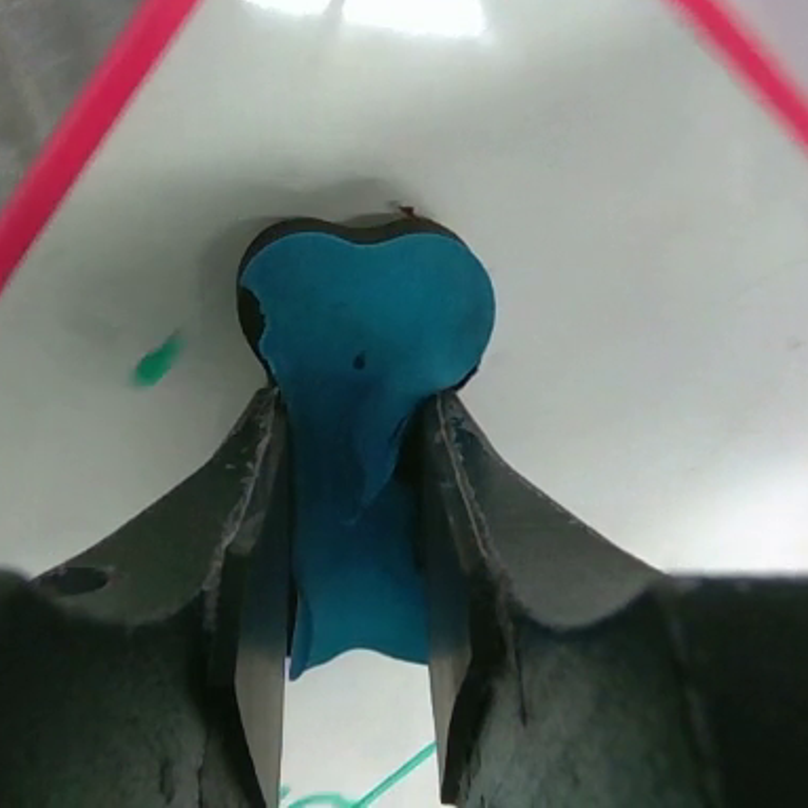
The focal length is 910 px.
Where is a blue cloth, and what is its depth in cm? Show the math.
Position in the image: (366, 325)
Edge pixels: (359, 227), (401, 659)
Size in the image = sqrt((401 - 359)^2 + (659 - 227)^2) = 434 px
Actual size ≈ 6.3 cm
Distance from the camera = focal length * actual size / size in the image = 910 * 6.3 / 434 = 13.2 cm
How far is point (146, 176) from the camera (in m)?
0.13
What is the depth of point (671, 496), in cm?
20.6
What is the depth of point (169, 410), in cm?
15.5
